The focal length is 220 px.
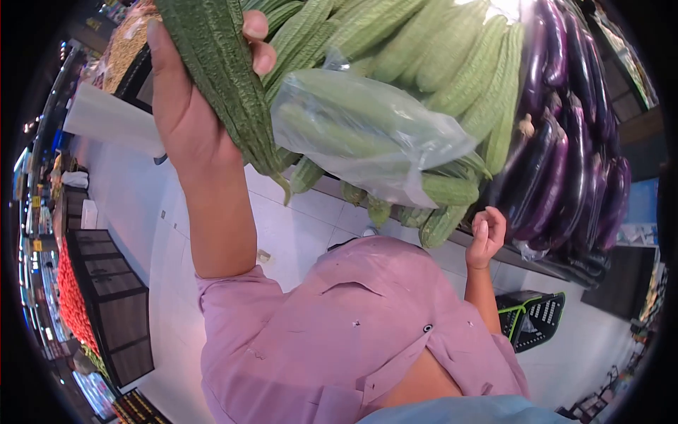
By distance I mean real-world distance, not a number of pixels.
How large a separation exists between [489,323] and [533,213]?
0.778 feet

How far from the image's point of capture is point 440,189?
0.910 feet

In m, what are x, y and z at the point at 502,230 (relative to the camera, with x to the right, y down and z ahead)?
(0.270, 0.027, 0.299)

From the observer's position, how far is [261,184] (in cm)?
135.4

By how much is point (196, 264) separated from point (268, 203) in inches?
46.76

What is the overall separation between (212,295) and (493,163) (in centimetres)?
46.1

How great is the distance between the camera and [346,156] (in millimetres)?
253

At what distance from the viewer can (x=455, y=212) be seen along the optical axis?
36.1cm

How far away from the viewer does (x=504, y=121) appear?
0.27 metres

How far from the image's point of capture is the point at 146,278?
4.872 feet

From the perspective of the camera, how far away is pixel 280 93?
27.9 cm

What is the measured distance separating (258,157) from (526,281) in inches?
70.51

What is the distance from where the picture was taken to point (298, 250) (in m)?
1.40

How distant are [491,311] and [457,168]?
1.005 feet

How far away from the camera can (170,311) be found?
58.25 inches

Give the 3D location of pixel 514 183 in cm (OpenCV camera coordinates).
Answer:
(33.7, -6.1, 32.9)

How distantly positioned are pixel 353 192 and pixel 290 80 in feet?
0.72

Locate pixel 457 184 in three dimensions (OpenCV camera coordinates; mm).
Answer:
(157, -42, 272)
